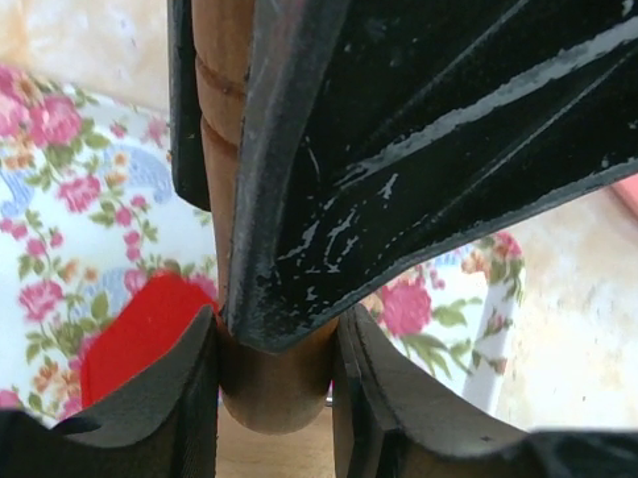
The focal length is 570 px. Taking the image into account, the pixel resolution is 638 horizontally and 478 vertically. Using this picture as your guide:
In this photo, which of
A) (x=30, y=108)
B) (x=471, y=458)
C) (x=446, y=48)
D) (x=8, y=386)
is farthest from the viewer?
(x=30, y=108)

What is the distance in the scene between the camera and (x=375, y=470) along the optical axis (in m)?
0.07

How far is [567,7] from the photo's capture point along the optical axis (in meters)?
0.06

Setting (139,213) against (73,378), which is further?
(139,213)

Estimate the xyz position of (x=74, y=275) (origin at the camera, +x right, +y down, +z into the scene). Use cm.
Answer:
(-11.4, 1.7, 25.7)

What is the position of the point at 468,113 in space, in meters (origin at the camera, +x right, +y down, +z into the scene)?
(0.017, -0.015, 0.068)

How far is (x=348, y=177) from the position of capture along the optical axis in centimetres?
7.3

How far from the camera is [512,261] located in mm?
265

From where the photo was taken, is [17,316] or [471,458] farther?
[17,316]

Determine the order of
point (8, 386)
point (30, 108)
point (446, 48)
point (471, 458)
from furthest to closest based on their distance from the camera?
point (30, 108)
point (8, 386)
point (446, 48)
point (471, 458)

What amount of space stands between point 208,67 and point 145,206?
0.20m

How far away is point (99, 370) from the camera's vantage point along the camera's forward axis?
247mm

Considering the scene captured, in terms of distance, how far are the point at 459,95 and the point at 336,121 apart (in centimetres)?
1.5

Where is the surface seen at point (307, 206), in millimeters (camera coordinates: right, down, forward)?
(-2, -4, 73)

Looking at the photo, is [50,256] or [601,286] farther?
[601,286]

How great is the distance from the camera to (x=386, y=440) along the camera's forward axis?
6.7 cm

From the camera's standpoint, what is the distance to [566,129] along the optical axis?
0.08 meters

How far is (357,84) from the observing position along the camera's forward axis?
0.208 feet

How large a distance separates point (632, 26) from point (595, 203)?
25.1 cm

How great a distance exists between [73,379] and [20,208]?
8.6cm

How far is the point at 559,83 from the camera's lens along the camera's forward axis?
0.248ft

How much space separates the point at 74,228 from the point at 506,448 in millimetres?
259

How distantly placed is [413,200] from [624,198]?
24.4 cm
